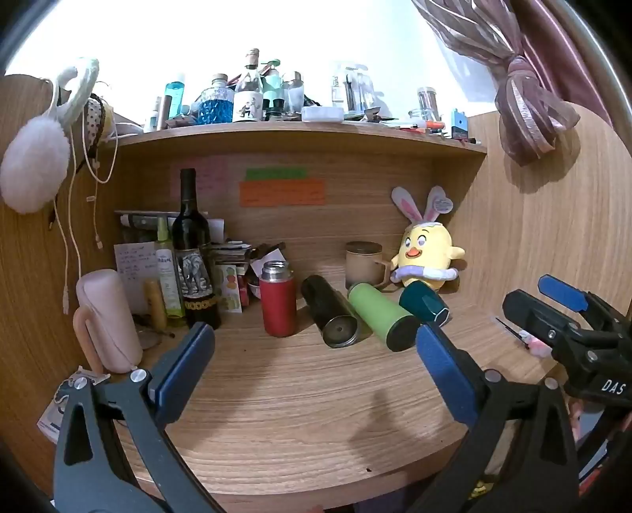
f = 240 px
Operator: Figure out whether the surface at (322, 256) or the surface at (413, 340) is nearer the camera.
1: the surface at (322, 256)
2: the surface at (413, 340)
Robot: 2: the surface at (413, 340)
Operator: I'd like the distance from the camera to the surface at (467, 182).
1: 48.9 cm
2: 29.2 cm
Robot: 1: 48.9 cm
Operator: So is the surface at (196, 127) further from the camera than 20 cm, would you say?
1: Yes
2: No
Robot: 1: Yes
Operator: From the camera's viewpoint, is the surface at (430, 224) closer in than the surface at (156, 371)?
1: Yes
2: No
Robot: 2: No
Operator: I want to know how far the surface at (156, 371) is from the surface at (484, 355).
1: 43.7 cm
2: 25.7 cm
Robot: 1: 43.7 cm
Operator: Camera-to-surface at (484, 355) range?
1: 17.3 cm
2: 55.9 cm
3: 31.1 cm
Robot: 3: 31.1 cm
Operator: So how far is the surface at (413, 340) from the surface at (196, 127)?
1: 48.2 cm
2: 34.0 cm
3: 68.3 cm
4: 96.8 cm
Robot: 1: 48.2 cm
